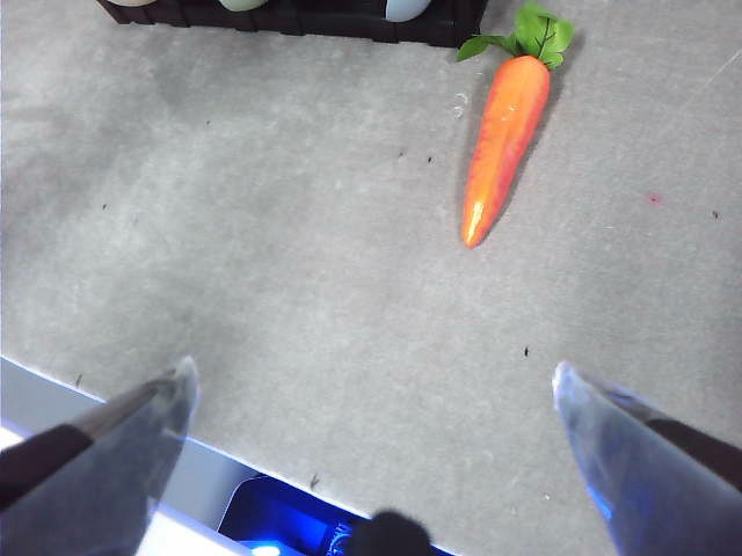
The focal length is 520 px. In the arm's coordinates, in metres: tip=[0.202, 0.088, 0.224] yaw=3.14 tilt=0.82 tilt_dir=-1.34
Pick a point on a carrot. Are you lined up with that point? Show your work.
Carrot: at (504, 132)
Going straight down, the gripper lands at: (459, 456)
Error right in the image ~ 0.047 m
Error up in the image ~ 0.209 m
Image right, in the arm's axes = (cos(yaw), sin(yaw)) = (cos(3.14), sin(3.14)) = (-1.000, 0.002)
Image up, in the arm's axes = (-sin(yaw), cos(yaw)) = (-0.002, -1.000)
Move = error right * image right + error up * image up = 0.047 * (-1.000, 0.002) + 0.209 * (-0.002, -1.000) = (-0.047, -0.209) m
Target = tip + move = (0.202, 0.088) + (-0.047, -0.209) = (0.155, -0.121) m
Distance to move = sqrt((-0.047)**2 + (-0.209)**2) = 0.214 m
Lined up (within 0.02 m)? 0.214 >= 0.02, so no
